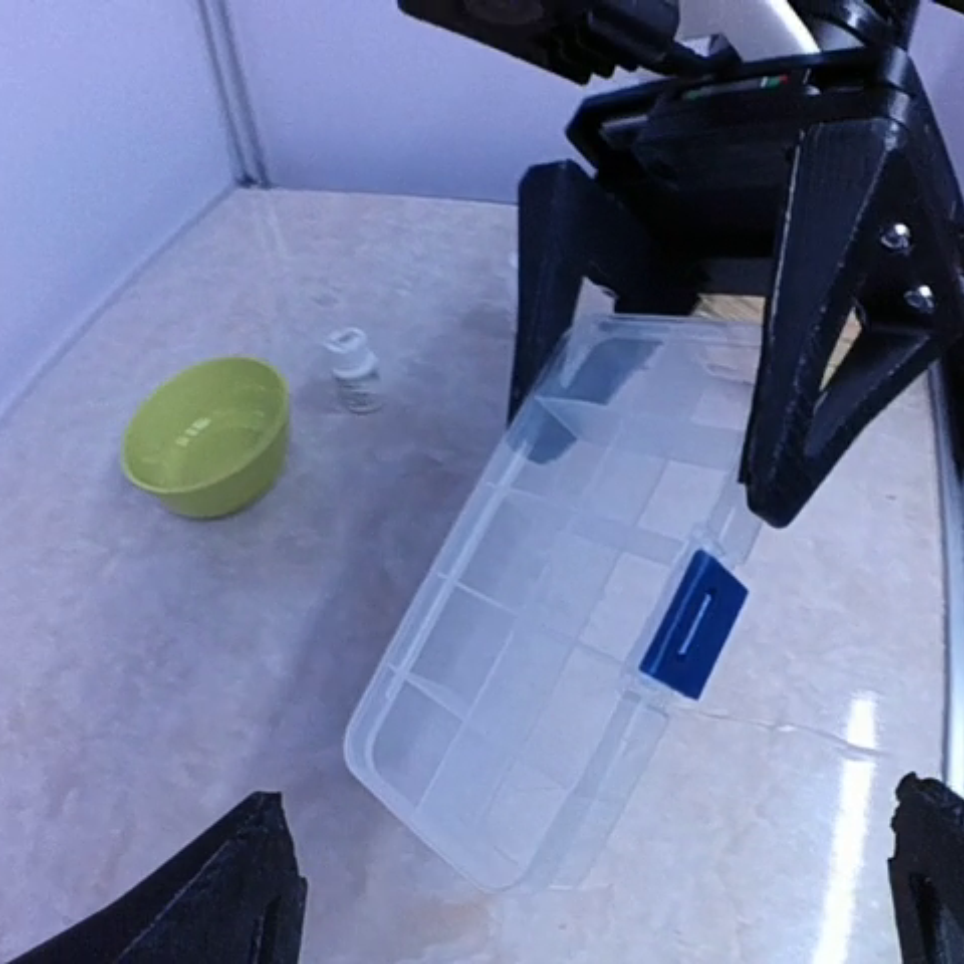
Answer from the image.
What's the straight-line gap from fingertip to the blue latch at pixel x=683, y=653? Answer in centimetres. 4.0 centimetres.
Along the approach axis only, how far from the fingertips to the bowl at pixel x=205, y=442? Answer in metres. 0.325 metres.
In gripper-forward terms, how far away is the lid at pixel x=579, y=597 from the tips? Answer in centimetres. 5.2 centimetres.
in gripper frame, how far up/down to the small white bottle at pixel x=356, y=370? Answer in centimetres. 3.7 centimetres down.
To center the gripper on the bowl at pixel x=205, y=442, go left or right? Left.
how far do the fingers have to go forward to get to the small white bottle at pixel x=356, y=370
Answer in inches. 13.8 inches.
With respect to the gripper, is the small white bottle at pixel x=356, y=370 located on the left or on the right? Left.
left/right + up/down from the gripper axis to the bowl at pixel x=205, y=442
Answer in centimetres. 24.6 centimetres left, 7.3 centimetres down.
